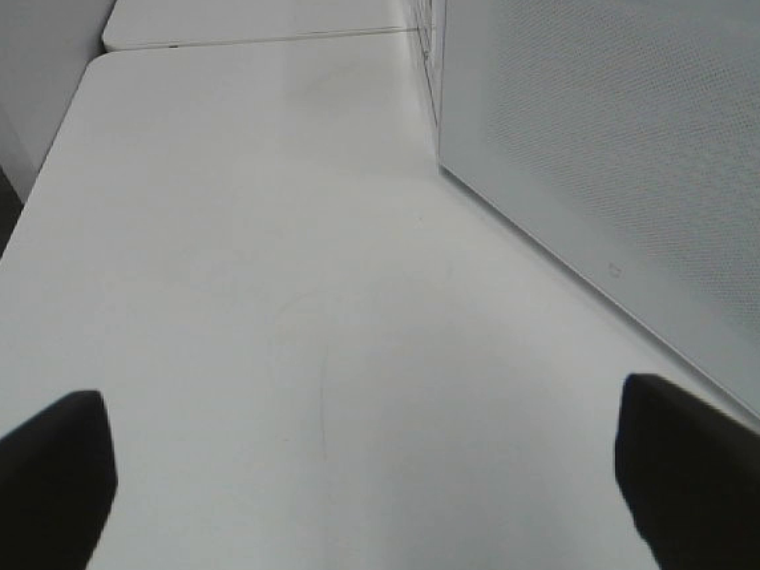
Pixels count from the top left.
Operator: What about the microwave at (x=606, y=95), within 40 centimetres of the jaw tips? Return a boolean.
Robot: True
